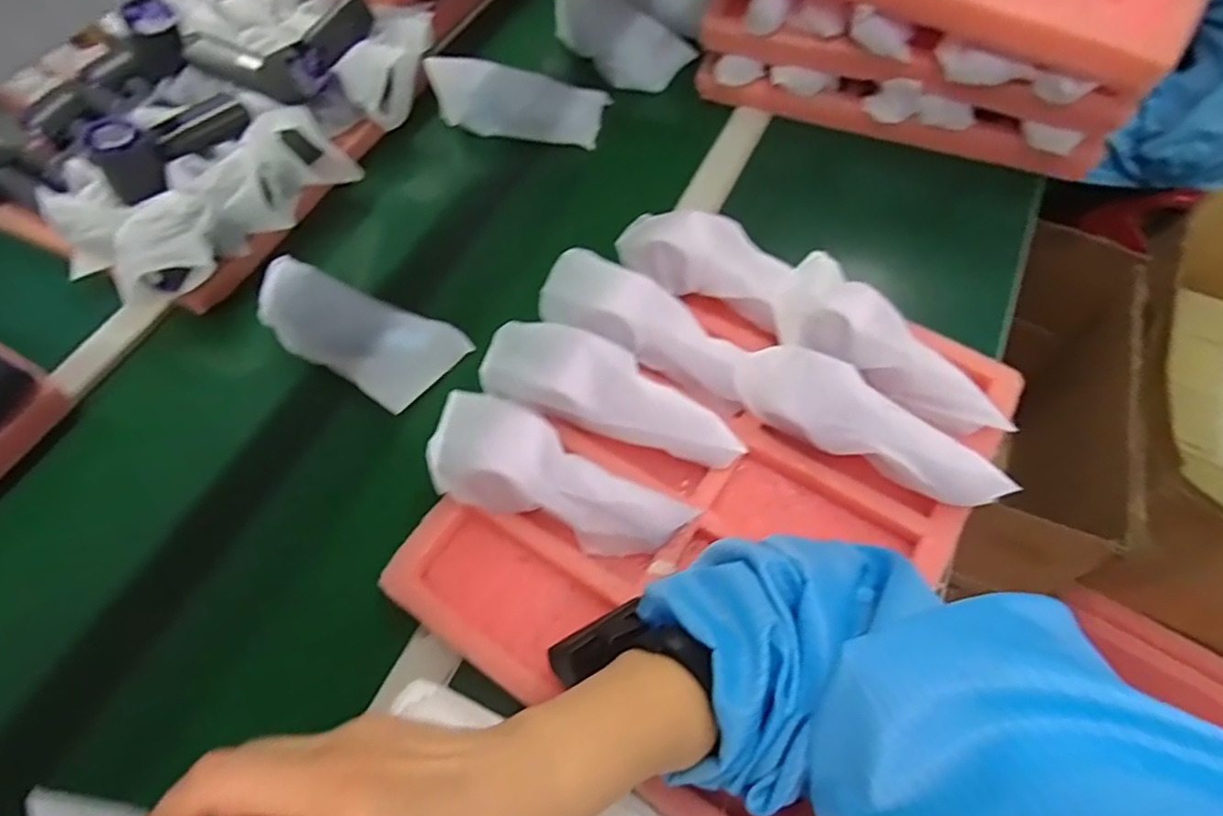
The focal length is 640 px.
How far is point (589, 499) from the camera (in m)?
0.442
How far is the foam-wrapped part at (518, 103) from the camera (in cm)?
74.0
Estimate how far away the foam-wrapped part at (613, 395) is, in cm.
48.7
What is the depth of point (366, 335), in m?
0.560
